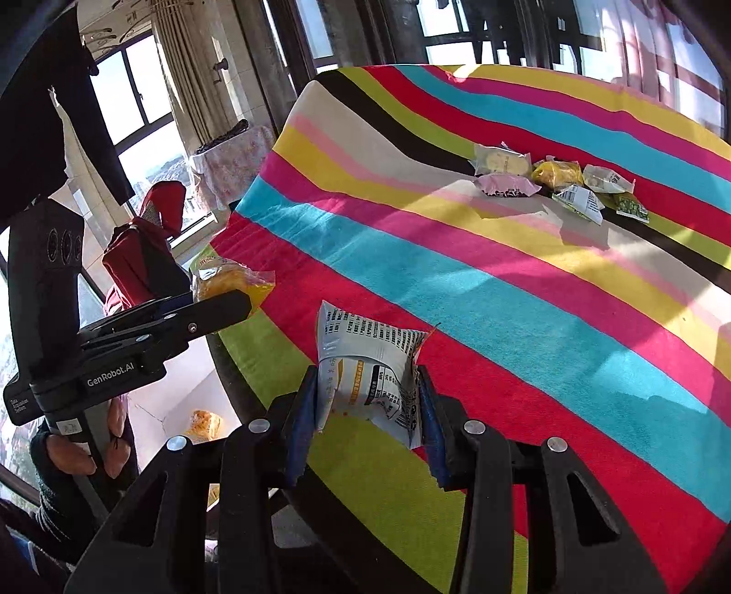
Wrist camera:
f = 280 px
The white printed snack packet at (370,370) or the surface at (189,137), farther from camera?
surface at (189,137)

Camera-to-red bag at (141,255) range, in cm?
62.6

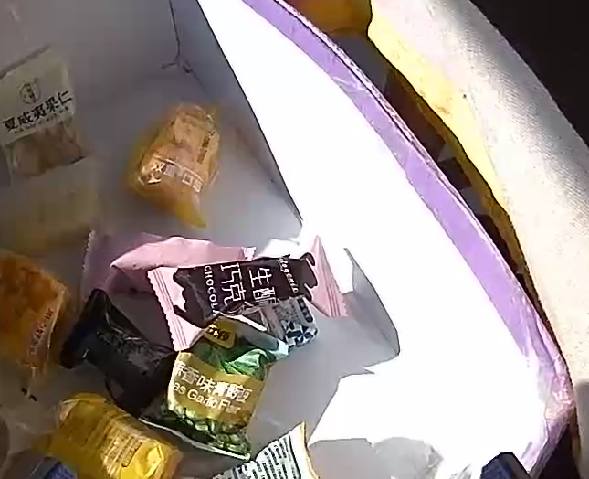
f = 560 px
The surface at (135,269) or the surface at (205,81), farther from camera?
surface at (205,81)

Camera-to-cream nut pouch at (28,112) range, in cm?
30.4

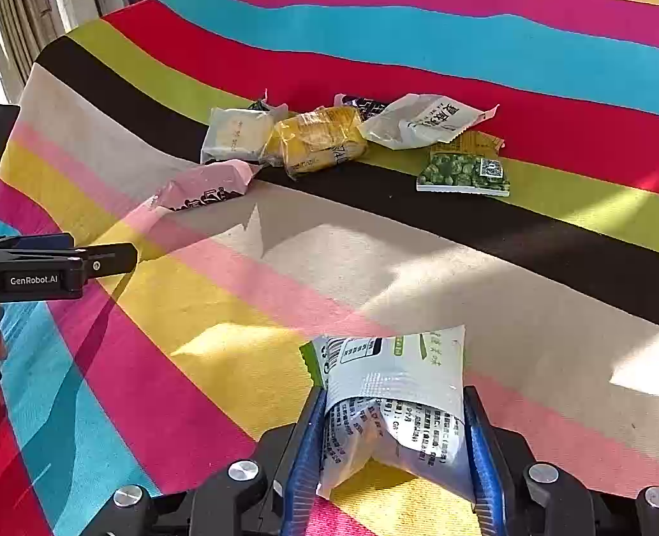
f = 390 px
The pale cake at (235,133) or the white packet at (423,121), farther from camera?
pale cake

Camera-to-pink packet at (205,186) range, in cm?
25.9

